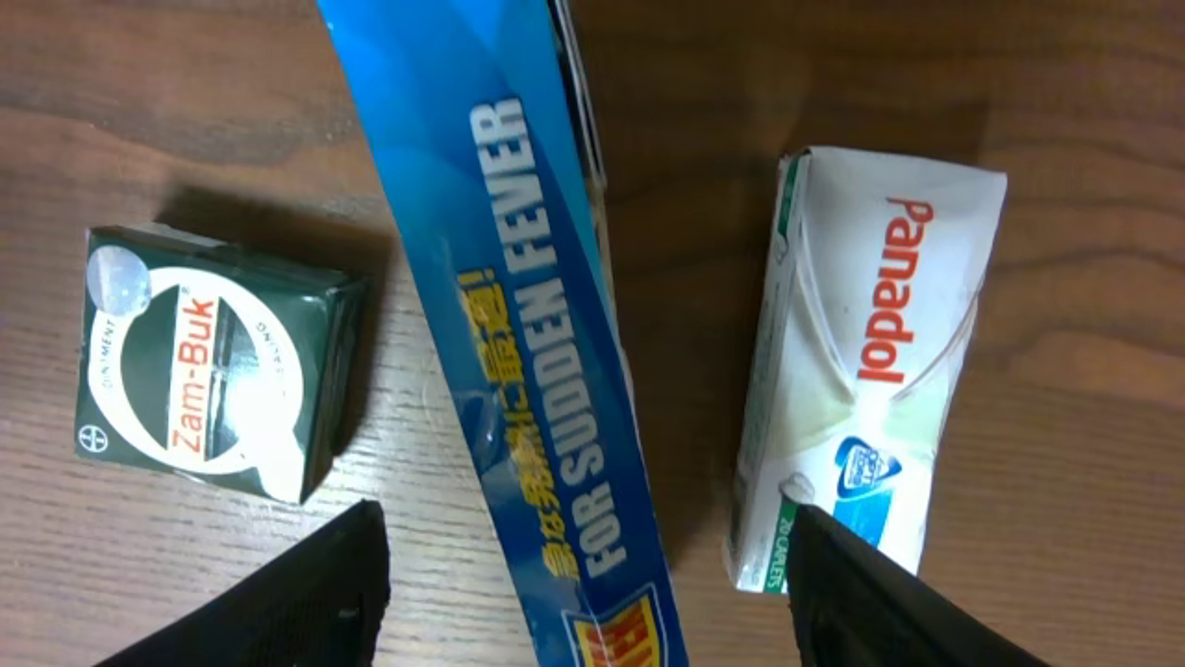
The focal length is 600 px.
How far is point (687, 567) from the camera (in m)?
0.20
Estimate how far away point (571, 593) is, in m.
0.08
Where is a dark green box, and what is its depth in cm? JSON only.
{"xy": [219, 325], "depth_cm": 15.0}
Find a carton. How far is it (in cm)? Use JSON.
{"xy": [885, 219], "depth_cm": 14.3}
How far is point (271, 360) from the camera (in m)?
0.15
